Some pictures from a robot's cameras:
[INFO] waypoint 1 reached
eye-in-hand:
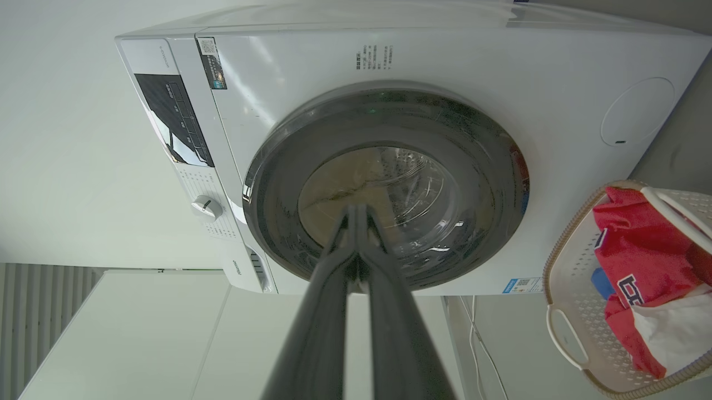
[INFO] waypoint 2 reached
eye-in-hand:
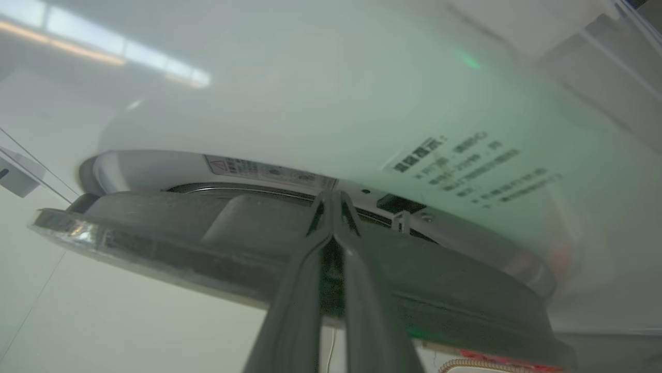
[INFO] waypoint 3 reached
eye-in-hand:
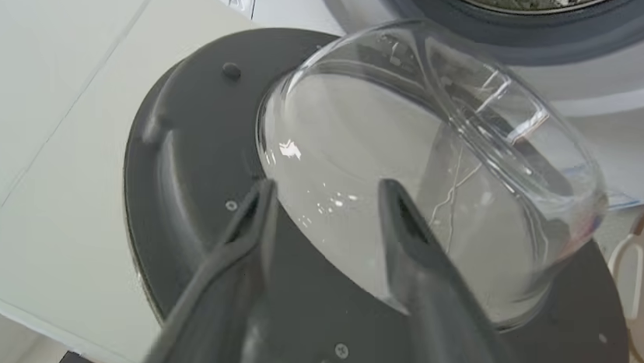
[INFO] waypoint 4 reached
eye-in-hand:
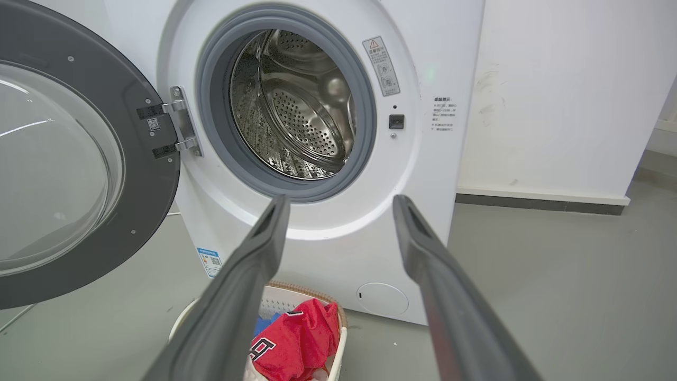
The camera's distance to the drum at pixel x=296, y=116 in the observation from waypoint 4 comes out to 849 millimeters.
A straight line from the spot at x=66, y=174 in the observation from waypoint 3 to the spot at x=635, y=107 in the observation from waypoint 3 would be 1244 millimeters long.
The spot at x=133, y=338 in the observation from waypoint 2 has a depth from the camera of 425 millimeters.
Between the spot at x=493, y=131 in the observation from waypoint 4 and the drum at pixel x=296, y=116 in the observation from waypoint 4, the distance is 672 millimeters.
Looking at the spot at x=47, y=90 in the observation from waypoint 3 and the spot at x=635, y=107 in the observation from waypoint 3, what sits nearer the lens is the spot at x=635, y=107 in the observation from waypoint 3.
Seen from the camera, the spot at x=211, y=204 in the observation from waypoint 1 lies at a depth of 529 millimeters.
